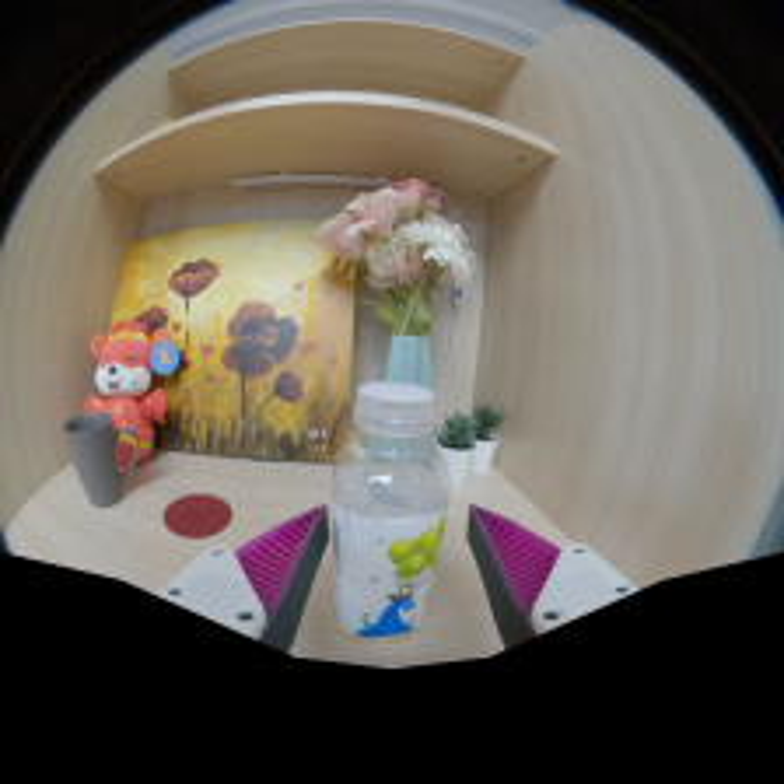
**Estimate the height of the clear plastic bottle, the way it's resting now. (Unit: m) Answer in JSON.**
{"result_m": 0.180}

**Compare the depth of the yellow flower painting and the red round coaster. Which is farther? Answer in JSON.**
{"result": "yellow flower painting"}

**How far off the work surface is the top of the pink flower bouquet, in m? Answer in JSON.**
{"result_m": 0.402}

